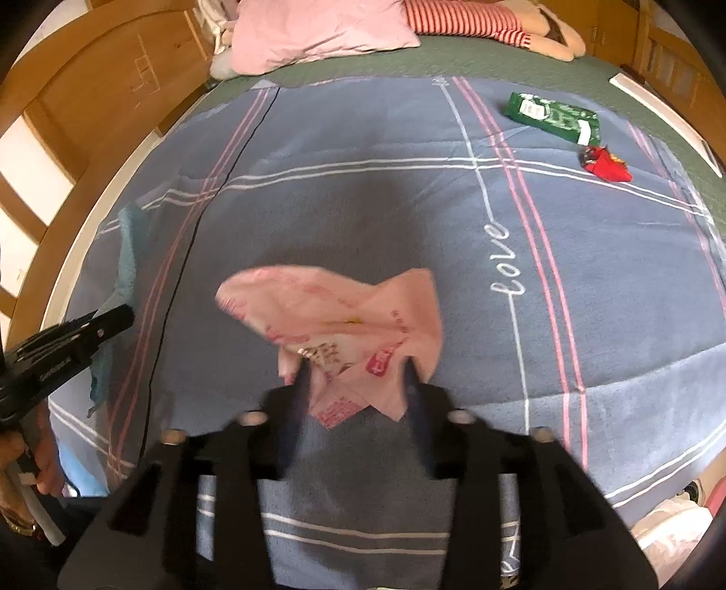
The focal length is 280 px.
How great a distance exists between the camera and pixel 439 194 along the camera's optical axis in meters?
0.223

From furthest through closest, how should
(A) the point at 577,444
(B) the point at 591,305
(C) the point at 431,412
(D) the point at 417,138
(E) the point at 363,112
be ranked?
(E) the point at 363,112
(D) the point at 417,138
(B) the point at 591,305
(A) the point at 577,444
(C) the point at 431,412

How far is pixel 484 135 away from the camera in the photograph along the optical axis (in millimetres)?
257

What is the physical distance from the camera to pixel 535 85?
13.02 inches

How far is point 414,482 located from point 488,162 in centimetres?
27.7

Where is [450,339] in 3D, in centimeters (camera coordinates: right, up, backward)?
(5.7, -2.8, -16.7)

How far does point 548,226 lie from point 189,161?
46.5 cm

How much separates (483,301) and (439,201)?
0.312ft

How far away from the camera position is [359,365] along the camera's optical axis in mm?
127

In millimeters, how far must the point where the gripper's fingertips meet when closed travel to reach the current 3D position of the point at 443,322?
71

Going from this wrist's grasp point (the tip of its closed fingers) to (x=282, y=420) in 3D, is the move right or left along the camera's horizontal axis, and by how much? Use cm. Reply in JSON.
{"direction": "left", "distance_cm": 2.5}

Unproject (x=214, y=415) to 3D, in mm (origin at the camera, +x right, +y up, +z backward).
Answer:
(-103, -85, -166)

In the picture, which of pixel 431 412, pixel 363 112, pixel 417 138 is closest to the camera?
pixel 431 412

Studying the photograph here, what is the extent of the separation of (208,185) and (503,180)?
1.090 feet

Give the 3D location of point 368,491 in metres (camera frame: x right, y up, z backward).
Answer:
(0.005, -0.113, -0.132)

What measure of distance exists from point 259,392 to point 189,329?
0.295 feet

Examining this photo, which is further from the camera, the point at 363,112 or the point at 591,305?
the point at 363,112

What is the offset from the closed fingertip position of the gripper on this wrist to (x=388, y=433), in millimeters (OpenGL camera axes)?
(16, -43, -18)

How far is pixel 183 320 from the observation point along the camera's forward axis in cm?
20.8

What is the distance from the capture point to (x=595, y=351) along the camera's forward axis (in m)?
0.141

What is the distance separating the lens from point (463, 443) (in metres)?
0.069

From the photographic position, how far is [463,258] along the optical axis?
19.1cm

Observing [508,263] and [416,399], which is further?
[508,263]

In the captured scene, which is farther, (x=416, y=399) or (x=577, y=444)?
(x=577, y=444)

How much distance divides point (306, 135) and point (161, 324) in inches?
10.70

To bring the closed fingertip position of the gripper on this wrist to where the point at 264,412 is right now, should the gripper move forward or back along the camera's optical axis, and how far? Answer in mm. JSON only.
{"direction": "back", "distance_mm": 49}

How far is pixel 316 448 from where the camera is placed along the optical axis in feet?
0.487
